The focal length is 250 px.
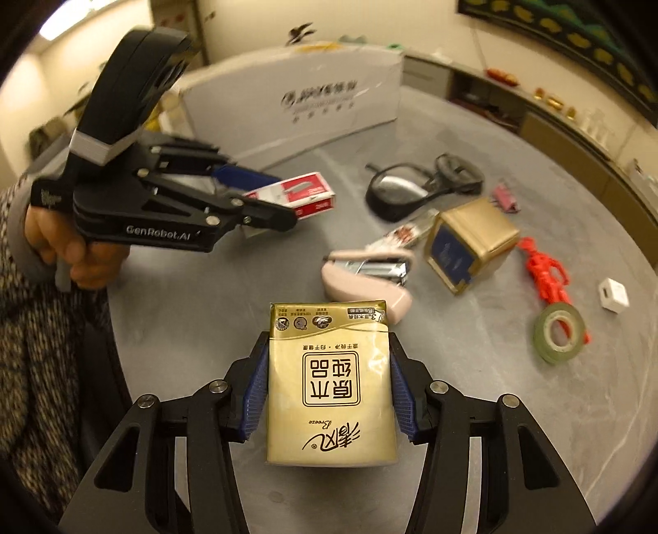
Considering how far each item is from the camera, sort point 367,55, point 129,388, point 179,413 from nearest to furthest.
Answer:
point 179,413
point 129,388
point 367,55

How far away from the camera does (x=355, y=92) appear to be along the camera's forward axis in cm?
25.7

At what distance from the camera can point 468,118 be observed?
13.98 inches

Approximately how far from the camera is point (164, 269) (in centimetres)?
17.7

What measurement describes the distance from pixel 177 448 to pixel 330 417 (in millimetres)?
103

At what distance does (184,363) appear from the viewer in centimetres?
13.4

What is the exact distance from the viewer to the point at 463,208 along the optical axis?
0.135m

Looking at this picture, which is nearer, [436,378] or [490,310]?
[436,378]

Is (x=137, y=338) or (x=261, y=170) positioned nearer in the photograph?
(x=137, y=338)

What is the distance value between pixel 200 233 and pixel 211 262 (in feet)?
0.229

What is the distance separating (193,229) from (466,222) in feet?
0.481

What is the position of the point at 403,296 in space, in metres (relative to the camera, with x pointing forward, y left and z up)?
(0.131, -0.042, -0.013)

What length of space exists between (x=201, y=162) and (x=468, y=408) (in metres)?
0.202

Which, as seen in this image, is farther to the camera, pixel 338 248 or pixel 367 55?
pixel 367 55

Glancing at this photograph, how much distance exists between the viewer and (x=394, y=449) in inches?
3.09

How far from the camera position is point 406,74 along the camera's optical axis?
3.923ft

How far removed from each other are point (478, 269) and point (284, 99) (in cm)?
23.5

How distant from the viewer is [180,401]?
0.224 ft

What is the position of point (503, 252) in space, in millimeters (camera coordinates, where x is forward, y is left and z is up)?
(126, -108, 12)

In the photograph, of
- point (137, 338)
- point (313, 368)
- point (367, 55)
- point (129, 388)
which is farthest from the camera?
point (367, 55)

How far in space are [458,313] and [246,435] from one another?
0.465 feet

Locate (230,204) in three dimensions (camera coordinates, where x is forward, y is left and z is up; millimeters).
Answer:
(131, 53, 38)

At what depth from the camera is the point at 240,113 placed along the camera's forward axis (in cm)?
19.7
